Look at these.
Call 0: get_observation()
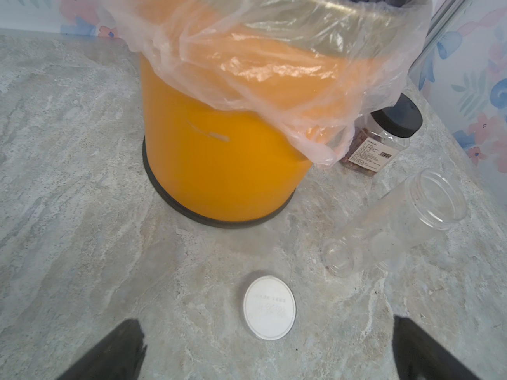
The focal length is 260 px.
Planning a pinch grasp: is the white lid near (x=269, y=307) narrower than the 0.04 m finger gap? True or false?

False.

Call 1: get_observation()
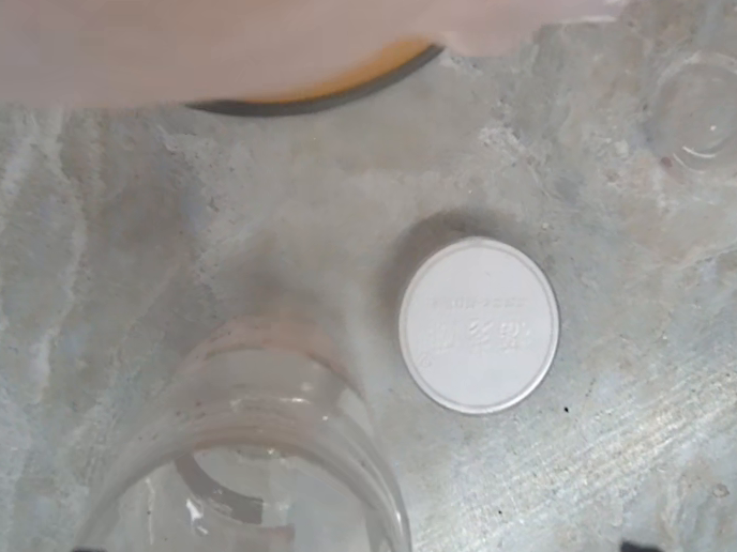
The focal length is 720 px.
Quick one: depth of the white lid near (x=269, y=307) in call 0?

I'd estimate 0.292 m.

